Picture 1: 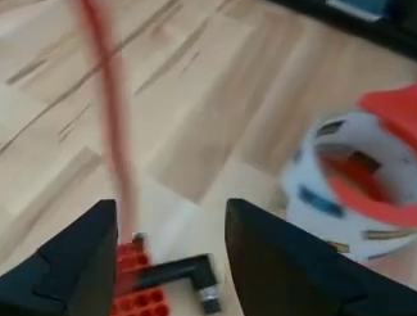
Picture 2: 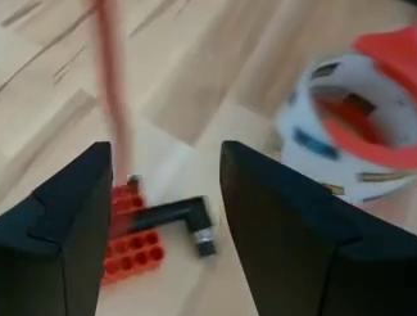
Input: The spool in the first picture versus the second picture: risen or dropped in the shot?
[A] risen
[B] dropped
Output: B
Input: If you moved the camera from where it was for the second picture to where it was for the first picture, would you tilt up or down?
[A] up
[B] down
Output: A
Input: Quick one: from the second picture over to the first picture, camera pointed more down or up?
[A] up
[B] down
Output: A
